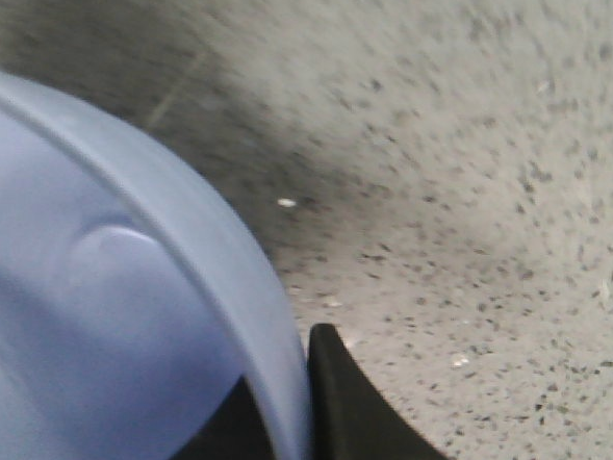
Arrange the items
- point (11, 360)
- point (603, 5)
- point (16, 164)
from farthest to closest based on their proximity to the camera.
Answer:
point (11, 360)
point (16, 164)
point (603, 5)

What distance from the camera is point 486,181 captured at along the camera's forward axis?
5.47 inches

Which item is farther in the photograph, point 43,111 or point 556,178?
point 556,178

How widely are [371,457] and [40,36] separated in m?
0.171

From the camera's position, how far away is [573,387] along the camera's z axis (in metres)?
0.146

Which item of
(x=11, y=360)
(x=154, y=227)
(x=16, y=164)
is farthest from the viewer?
(x=11, y=360)

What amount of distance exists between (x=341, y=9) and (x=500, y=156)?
58mm

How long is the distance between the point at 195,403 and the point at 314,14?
0.384 ft

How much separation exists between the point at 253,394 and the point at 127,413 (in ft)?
0.299

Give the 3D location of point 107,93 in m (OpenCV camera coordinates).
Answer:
(-0.065, -0.045, 0.168)

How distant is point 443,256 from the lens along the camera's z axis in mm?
148

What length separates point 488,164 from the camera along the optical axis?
0.138m

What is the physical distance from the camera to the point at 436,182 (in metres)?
0.143

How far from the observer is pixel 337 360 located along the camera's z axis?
0.096 metres

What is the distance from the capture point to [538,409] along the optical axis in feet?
0.496

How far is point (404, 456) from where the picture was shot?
6.7 centimetres

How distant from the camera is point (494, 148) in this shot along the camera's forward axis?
13.6 cm

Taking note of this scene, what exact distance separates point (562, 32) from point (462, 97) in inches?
1.04

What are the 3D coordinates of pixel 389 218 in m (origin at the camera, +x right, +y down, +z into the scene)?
(0.025, -0.004, 0.150)

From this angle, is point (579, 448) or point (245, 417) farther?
point (579, 448)

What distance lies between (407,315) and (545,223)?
4.7cm

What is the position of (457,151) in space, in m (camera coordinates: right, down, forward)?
(0.041, -0.021, 0.139)

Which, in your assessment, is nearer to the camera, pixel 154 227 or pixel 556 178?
pixel 154 227
